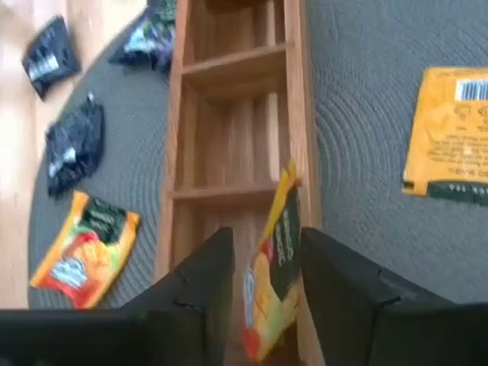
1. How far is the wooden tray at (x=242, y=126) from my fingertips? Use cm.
approximately 12.4 cm
